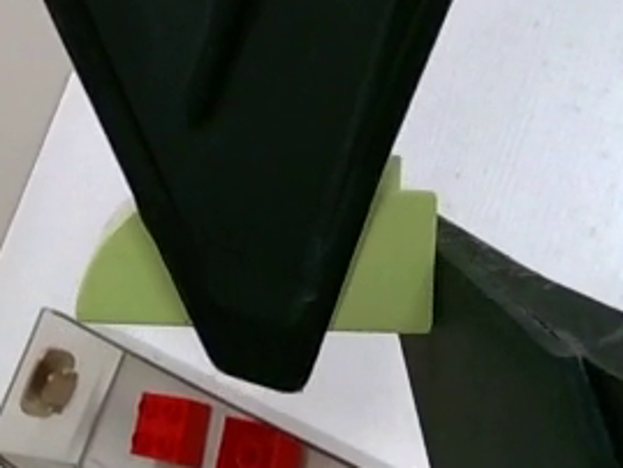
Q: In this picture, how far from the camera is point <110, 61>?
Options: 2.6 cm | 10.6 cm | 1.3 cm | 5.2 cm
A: 10.6 cm
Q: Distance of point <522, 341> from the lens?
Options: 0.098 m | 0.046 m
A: 0.098 m
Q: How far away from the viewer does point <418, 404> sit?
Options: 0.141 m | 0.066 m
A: 0.141 m
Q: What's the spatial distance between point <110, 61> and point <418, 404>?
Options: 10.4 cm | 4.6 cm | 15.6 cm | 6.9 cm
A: 6.9 cm
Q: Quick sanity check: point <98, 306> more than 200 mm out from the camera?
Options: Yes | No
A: No
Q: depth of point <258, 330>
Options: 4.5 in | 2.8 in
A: 4.5 in
